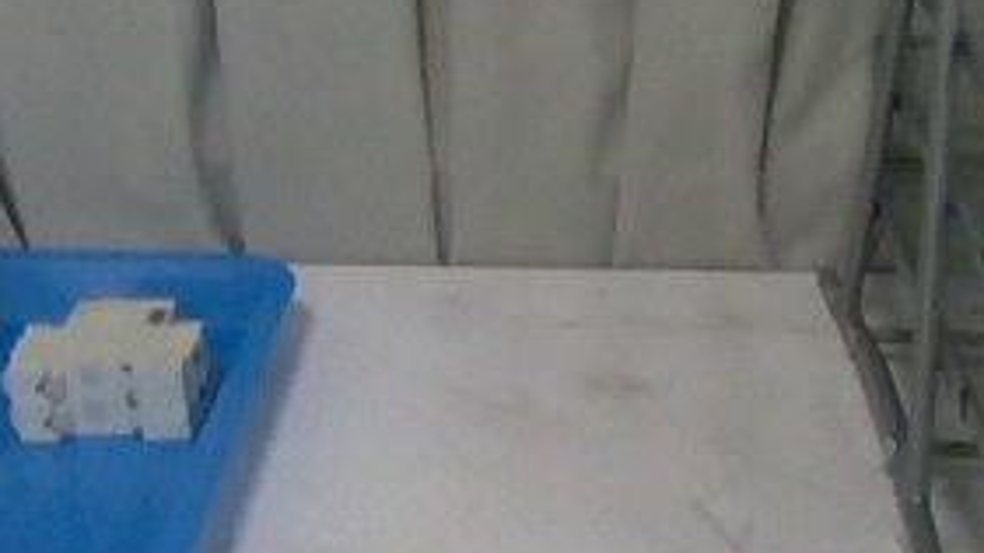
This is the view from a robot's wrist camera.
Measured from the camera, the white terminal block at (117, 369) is 59 cm away.
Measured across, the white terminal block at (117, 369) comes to 8 cm.
